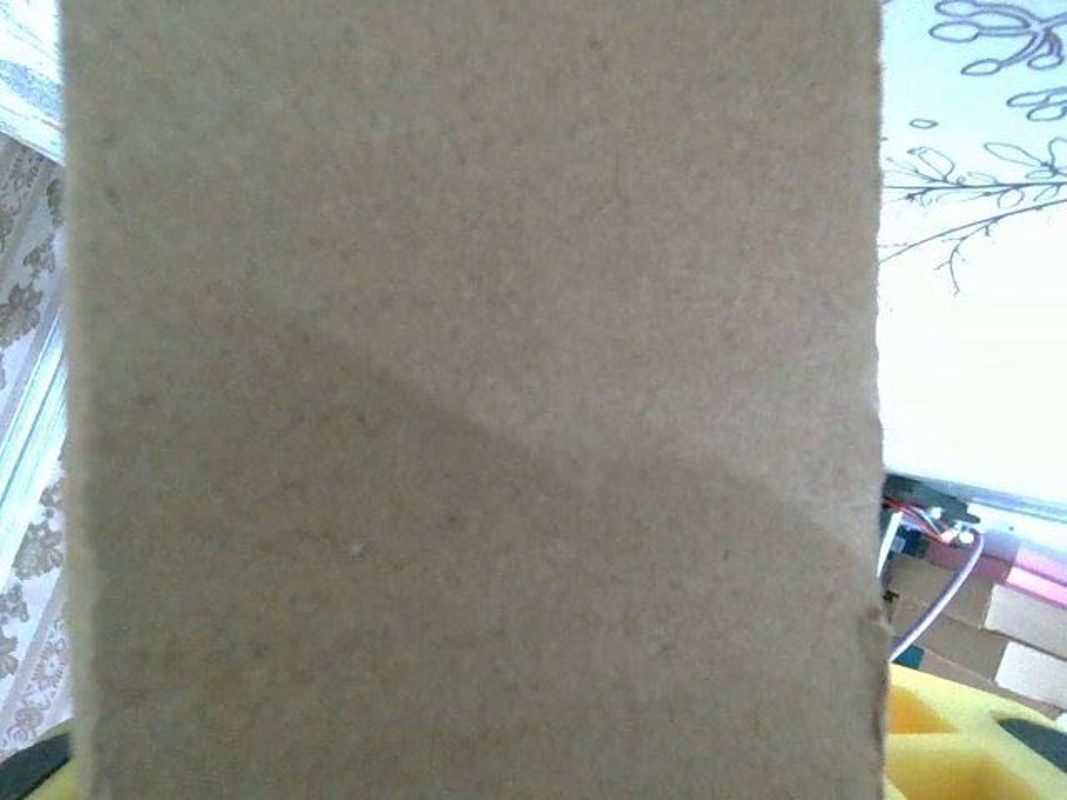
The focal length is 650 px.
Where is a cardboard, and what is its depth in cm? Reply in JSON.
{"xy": [475, 459], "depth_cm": 5.4}
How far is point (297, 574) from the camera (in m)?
0.052
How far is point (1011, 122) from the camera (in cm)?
8.0
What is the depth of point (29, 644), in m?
0.763
